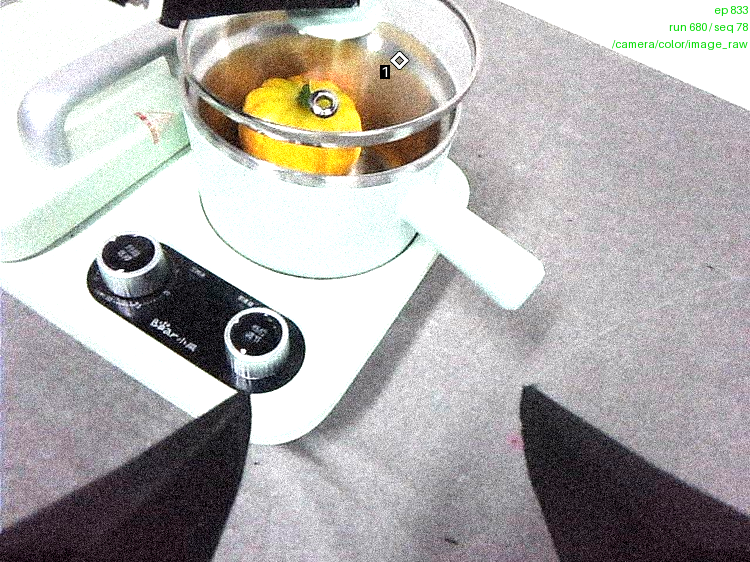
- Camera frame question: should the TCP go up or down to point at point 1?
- up
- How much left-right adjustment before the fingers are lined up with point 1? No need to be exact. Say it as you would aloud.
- one centimetre right
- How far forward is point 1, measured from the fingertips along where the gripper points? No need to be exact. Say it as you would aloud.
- twenty-six centimetres
